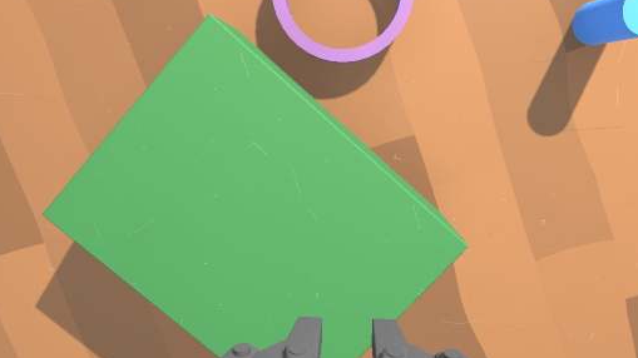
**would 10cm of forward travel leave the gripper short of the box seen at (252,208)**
Yes.

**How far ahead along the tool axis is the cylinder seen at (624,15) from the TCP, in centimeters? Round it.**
16cm.

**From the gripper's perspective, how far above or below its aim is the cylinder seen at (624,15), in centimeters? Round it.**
Up: 11cm.

